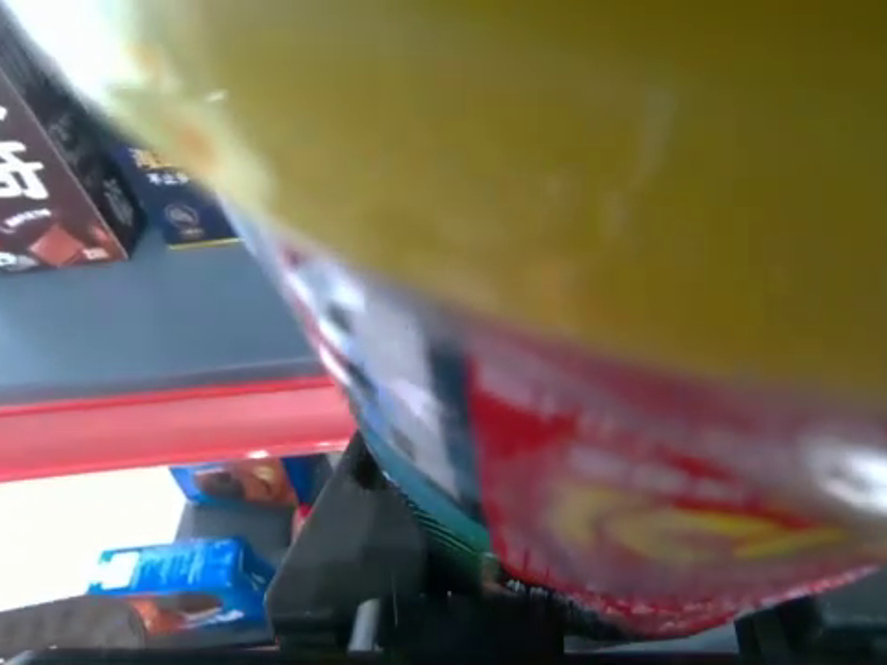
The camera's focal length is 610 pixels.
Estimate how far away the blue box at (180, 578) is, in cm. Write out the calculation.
Actual size ≈ 7.7 cm
Endpoints: (176, 544), (186, 630)
Size in the image = √((186 - 176)² + (630 - 544)²) = 87 px
Distance from the camera = focal length · actual size / size in the image = 610 · 7.7 / 87 = 54.0 cm
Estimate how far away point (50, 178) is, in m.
0.291
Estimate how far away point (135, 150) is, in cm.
29.4
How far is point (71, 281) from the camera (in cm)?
32.2
